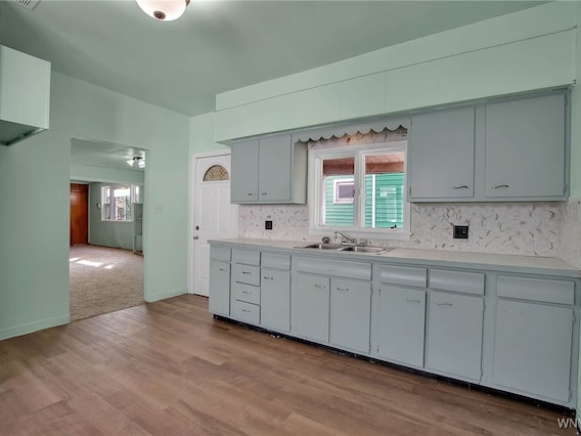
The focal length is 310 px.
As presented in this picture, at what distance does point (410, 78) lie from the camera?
2.66m

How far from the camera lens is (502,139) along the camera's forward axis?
2382 mm

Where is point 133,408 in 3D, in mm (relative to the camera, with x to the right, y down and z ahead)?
(-1014, 1233, 2024)

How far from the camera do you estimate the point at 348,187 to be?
11.5 feet

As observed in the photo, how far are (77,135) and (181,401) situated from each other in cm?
317

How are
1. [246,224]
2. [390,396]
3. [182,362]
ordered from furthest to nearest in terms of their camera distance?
1. [246,224]
2. [182,362]
3. [390,396]

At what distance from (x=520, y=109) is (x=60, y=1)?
3449 mm

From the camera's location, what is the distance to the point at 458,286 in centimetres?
231

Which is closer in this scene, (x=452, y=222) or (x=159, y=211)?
(x=452, y=222)

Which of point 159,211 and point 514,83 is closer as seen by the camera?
point 514,83

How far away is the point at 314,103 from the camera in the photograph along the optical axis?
10.5ft

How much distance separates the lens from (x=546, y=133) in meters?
2.23

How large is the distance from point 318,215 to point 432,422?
224cm

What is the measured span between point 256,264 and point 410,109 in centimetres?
211

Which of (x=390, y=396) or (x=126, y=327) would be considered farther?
(x=126, y=327)

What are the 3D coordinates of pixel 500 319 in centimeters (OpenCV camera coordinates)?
(146, 71, 217)

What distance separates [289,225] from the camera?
390 centimetres

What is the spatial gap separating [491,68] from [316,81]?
1526 mm

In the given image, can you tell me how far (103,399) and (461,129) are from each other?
3.32m

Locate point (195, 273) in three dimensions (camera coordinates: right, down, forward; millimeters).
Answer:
(-1451, 856, 4801)

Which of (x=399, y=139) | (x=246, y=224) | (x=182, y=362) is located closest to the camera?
(x=182, y=362)

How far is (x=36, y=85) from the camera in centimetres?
235

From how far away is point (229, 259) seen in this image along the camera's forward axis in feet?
11.8
